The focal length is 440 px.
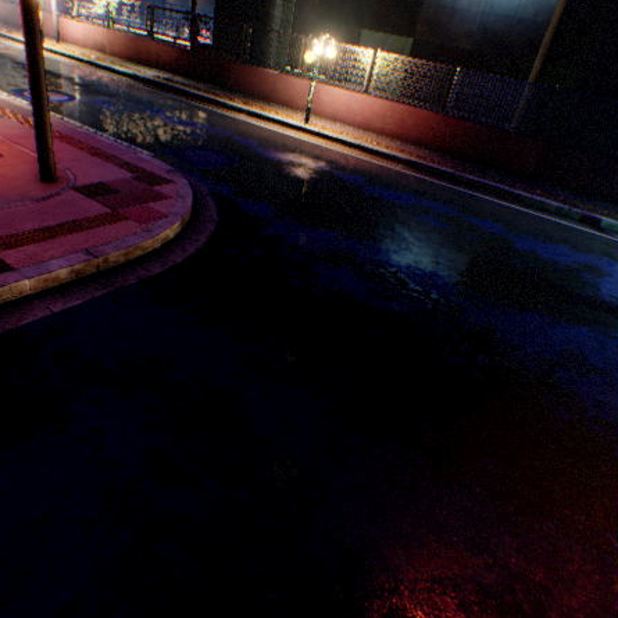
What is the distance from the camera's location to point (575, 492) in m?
3.53

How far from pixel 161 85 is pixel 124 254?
13.1 metres

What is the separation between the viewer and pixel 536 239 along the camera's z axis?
8.59m

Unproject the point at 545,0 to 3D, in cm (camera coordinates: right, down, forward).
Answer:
(1027, -1346, 1901)

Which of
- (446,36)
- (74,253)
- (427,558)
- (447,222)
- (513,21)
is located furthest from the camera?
(446,36)

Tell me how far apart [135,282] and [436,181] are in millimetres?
8625

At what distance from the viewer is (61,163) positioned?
6.90 m

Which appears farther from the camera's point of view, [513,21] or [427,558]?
[513,21]

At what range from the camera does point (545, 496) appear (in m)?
3.44

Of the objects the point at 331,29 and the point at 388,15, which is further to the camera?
the point at 331,29

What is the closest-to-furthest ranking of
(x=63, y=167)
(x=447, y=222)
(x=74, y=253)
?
(x=74, y=253) → (x=63, y=167) → (x=447, y=222)

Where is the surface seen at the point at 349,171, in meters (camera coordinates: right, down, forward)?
(0.95, -3.28, 10.42)

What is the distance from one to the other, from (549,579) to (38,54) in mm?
7249

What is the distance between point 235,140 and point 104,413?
9.19 metres

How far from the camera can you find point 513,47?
2027cm

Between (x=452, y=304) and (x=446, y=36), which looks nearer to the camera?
(x=452, y=304)

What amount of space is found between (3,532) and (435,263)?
19.4 ft

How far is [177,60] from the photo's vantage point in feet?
55.8

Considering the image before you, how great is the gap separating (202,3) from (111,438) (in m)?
79.1

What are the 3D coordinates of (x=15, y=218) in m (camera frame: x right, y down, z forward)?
(-3.45, -1.07, 5.10)

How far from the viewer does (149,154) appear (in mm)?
8769

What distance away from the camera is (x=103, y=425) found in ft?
10.5

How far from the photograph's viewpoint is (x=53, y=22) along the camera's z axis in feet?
65.9
